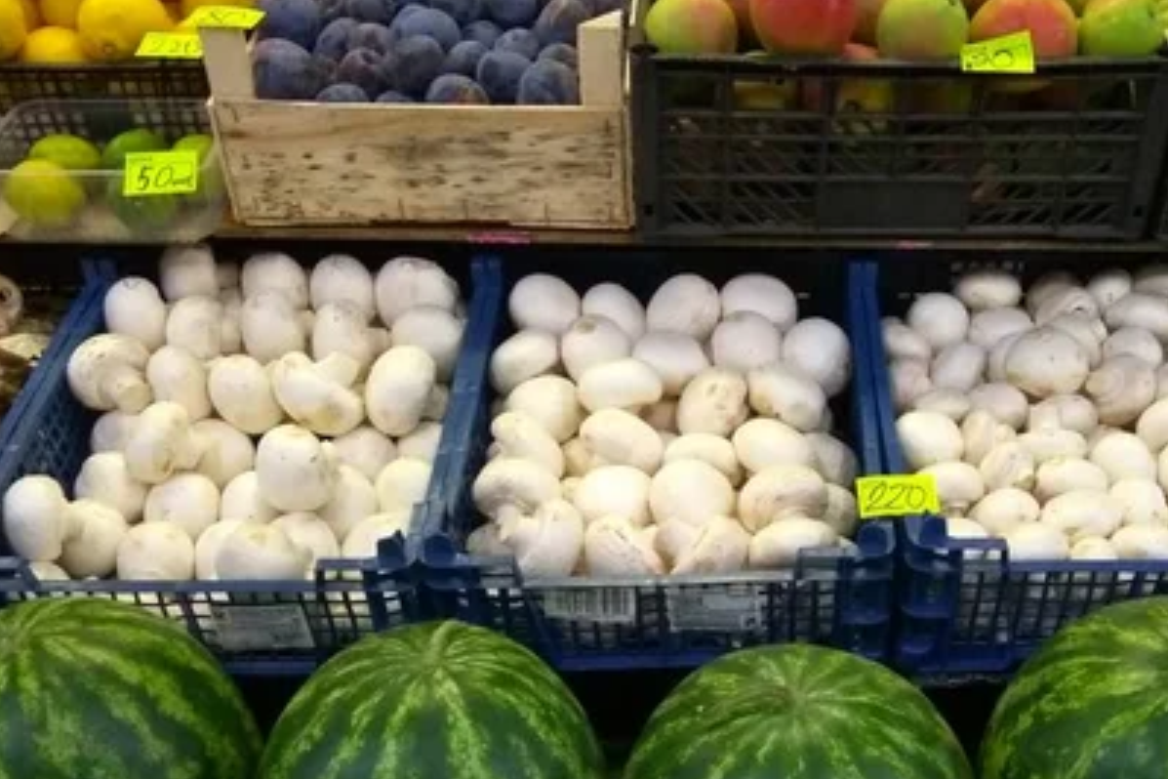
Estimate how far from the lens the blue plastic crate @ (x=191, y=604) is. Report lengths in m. I'd say 1.38 m.
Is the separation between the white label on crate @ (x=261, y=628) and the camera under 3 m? Yes.
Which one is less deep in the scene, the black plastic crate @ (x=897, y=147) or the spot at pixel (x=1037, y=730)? The spot at pixel (x=1037, y=730), it seems.
